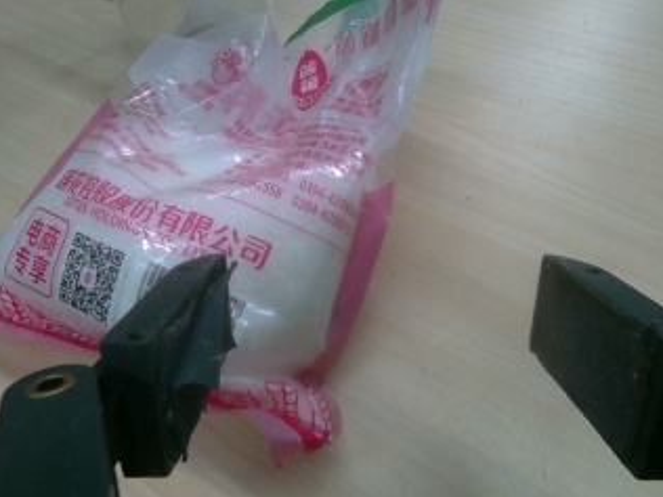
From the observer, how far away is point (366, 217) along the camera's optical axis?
14.4 cm

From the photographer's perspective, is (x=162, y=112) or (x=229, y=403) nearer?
(x=229, y=403)

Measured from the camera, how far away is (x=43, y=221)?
0.14m

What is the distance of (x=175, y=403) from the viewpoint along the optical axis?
7.1cm

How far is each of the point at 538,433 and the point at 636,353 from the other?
8.3 cm

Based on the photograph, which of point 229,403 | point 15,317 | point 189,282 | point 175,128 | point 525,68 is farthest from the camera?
point 525,68

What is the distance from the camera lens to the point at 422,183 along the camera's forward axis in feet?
0.68

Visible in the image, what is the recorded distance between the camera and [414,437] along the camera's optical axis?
0.14 meters

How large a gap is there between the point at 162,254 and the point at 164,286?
5.0 cm

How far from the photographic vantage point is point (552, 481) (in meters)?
0.13

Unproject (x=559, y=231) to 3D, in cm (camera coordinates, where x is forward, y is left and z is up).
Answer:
(18.6, -9.4, 0.7)

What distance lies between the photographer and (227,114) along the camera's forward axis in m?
0.18

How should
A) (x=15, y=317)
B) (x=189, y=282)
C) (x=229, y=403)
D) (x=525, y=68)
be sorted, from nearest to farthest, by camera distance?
(x=189, y=282), (x=229, y=403), (x=15, y=317), (x=525, y=68)

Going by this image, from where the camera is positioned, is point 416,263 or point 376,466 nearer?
point 376,466

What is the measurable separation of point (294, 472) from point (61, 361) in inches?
3.65

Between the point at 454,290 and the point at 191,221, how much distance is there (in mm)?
99

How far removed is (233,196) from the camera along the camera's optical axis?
0.433ft

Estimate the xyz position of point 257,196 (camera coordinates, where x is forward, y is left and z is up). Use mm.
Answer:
(132, 21, 15)

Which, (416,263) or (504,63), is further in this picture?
(504,63)

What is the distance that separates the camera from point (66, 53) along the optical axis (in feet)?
0.98

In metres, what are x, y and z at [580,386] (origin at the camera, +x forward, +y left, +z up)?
(0.083, -0.046, -0.025)

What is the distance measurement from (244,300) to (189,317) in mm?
47

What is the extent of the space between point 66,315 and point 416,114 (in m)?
0.18
